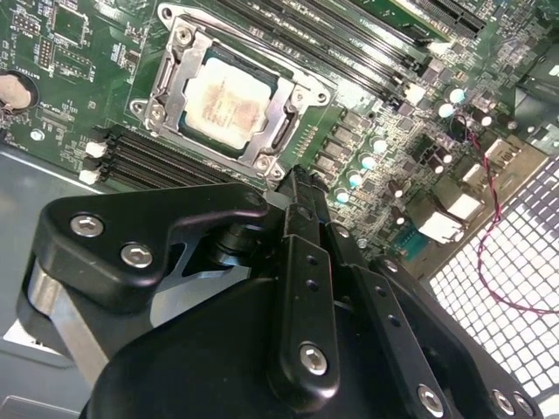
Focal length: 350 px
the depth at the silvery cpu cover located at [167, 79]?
roughly 19.2 centimeters
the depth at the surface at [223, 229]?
roughly 10.3 centimeters
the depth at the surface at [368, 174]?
roughly 22.7 centimeters
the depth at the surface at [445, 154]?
roughly 20.9 centimeters
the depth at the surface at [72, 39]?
roughly 18.7 centimeters
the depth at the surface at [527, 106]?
roughly 19.7 centimeters
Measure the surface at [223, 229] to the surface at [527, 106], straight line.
roughly 19.7 centimeters
